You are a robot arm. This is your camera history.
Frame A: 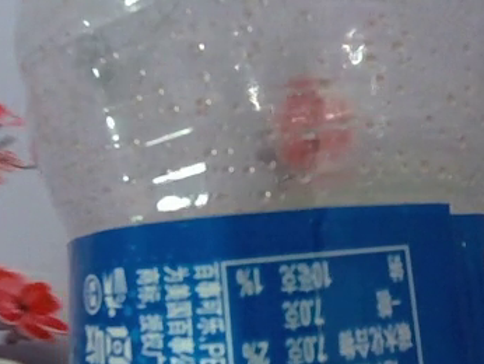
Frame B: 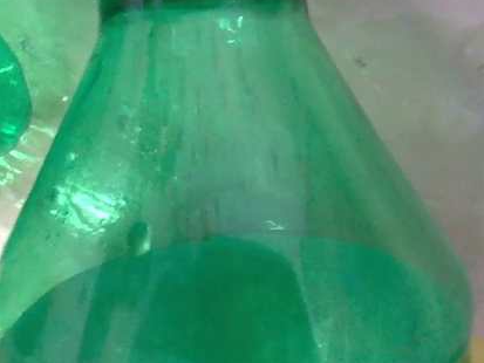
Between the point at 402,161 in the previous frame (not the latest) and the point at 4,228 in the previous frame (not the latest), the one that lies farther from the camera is the point at 4,228 in the previous frame (not the latest).
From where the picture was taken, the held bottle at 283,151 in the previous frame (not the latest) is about sixty-three millimetres away.
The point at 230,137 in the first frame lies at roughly sixty-five millimetres from the camera.
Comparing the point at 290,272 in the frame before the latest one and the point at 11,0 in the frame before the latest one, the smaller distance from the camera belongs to the point at 290,272 in the frame before the latest one.
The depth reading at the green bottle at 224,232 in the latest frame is fifty-eight millimetres.
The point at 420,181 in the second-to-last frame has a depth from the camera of sixty-four millimetres.
